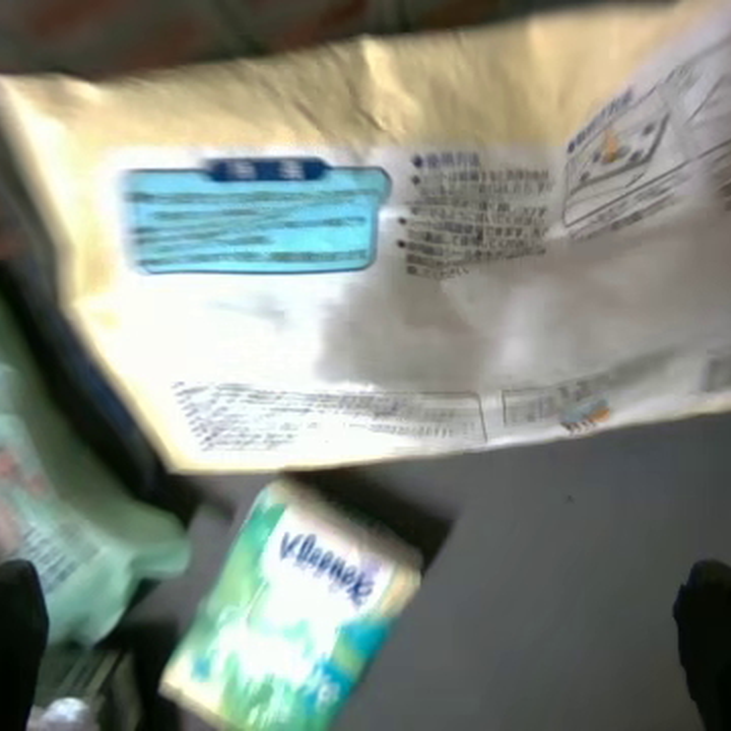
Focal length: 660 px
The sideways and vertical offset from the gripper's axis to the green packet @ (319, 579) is 1.0 cm left and 7.9 cm down.
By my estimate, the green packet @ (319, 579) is 20.7 cm from the camera.
